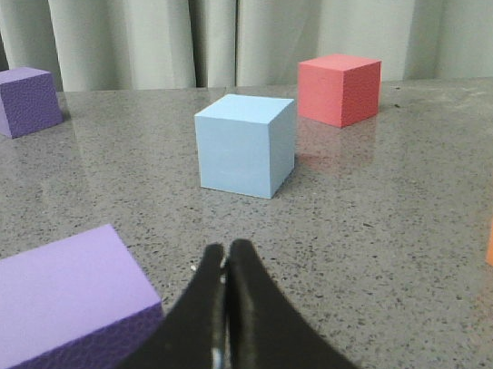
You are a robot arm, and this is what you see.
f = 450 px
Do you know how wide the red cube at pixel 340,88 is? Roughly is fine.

Around 85 millimetres

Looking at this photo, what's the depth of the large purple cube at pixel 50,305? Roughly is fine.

Around 155 millimetres

